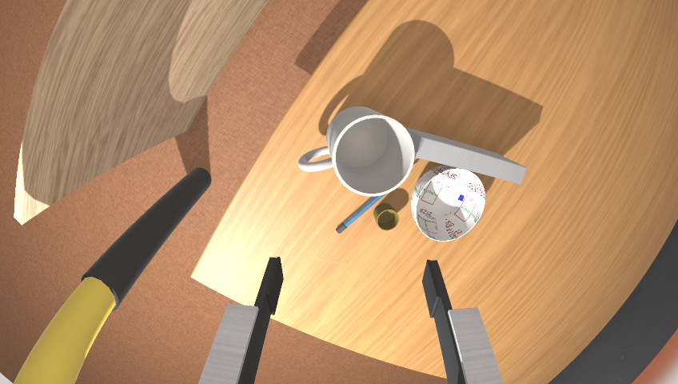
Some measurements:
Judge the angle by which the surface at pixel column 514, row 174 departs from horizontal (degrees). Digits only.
0
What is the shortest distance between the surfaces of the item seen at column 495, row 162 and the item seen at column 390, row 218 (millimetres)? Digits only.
84
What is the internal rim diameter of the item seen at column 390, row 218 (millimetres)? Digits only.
29
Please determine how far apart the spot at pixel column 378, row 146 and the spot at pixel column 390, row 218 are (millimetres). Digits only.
106
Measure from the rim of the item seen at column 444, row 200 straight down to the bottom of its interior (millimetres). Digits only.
42
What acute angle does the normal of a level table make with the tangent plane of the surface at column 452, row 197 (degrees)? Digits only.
90
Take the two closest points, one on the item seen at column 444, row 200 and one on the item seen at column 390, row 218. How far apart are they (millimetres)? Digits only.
19
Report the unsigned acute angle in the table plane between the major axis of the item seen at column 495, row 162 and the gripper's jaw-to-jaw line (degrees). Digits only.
12
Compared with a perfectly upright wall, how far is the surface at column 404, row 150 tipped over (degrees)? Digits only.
0
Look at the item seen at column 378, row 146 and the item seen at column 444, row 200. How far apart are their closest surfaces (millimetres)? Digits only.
54
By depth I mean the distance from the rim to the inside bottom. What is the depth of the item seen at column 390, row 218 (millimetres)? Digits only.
20
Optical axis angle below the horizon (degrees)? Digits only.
69
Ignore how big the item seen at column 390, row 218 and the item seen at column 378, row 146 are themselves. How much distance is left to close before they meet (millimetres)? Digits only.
57
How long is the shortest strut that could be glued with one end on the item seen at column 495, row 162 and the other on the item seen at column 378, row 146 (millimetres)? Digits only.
10
